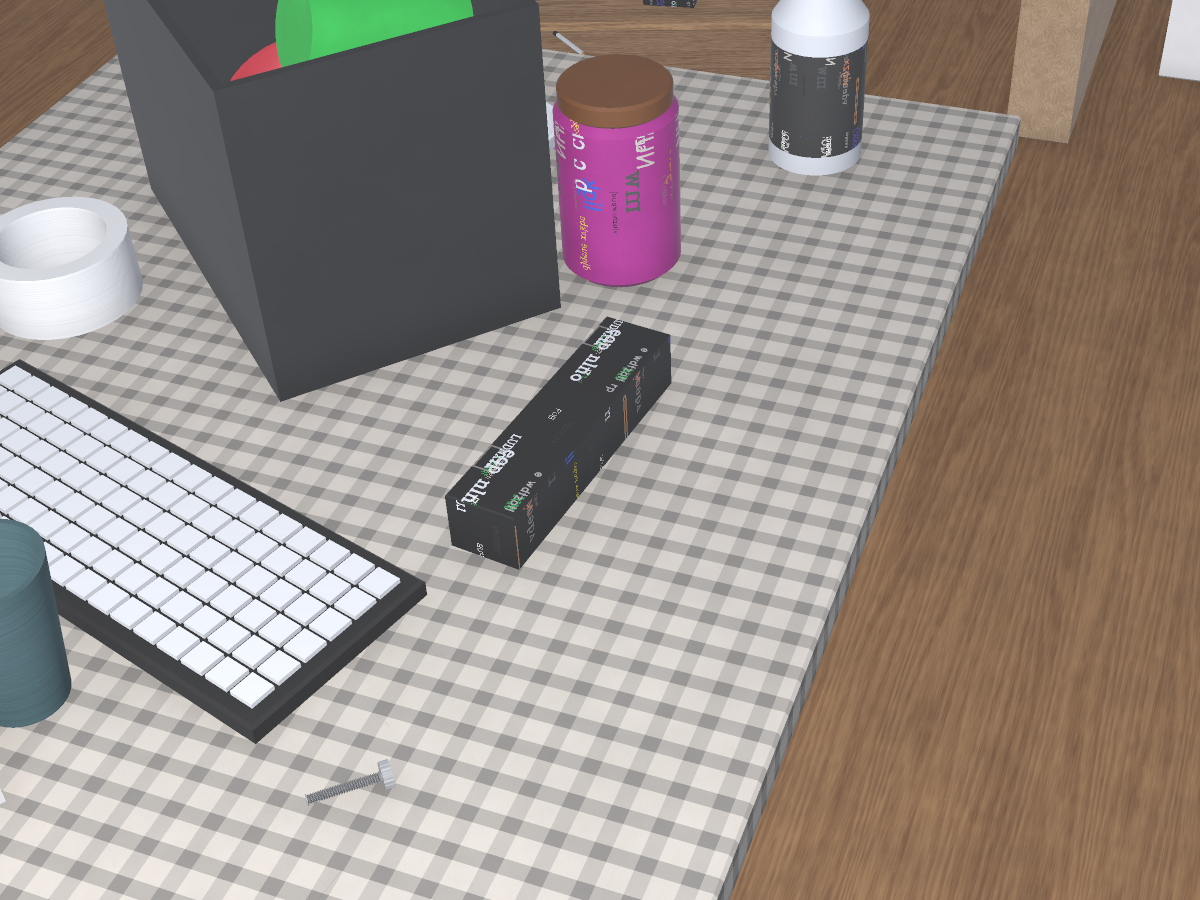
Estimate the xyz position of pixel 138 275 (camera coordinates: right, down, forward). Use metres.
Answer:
(-0.321, -0.121, 1.166)

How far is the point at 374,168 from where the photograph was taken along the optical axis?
1.003 metres

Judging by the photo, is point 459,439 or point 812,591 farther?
point 459,439

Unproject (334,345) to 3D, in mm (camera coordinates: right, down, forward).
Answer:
(-168, -66, 1064)

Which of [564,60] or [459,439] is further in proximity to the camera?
[564,60]

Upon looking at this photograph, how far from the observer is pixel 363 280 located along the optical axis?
1.046 metres

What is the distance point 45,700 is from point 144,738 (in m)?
0.056

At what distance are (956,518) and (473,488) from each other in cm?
130.7

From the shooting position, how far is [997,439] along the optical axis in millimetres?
2246

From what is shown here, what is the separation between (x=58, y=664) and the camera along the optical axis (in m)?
0.865

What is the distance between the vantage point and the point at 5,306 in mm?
1122

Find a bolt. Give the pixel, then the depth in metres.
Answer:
(361, 782), 0.822 metres

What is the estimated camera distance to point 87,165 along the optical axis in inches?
51.48

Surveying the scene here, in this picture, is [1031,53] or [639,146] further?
[1031,53]

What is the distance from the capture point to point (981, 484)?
217.9cm

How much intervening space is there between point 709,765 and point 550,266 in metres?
0.403

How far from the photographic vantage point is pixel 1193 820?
176.4 centimetres
